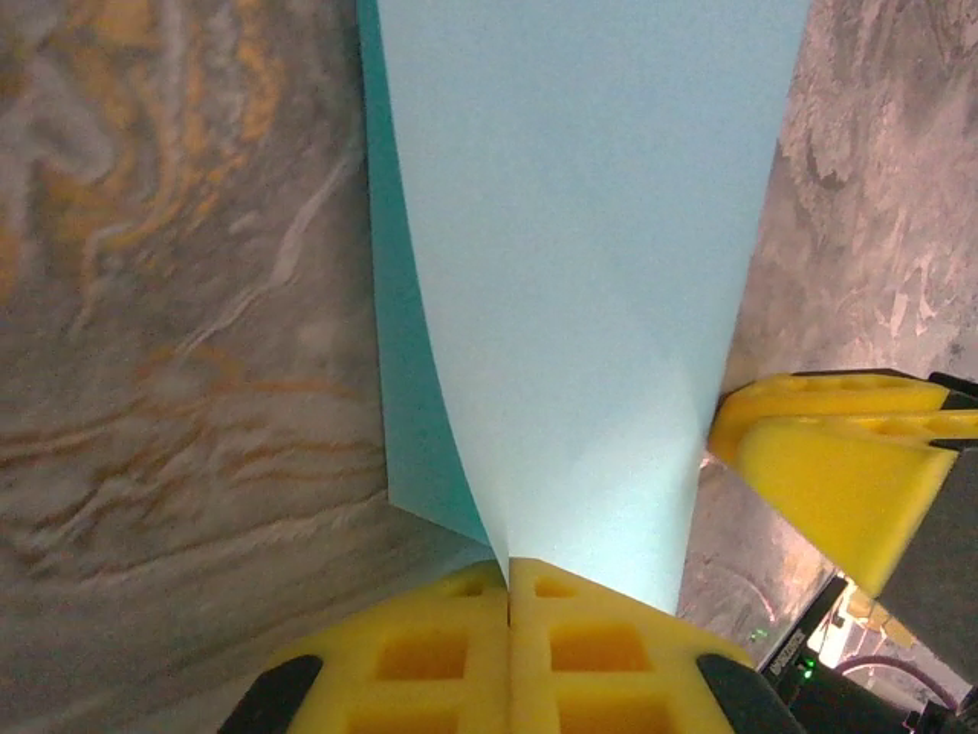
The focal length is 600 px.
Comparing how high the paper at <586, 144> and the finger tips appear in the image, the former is higher.
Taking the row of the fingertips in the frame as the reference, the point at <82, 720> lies below it.
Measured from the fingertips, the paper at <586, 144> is 2.7 in away.
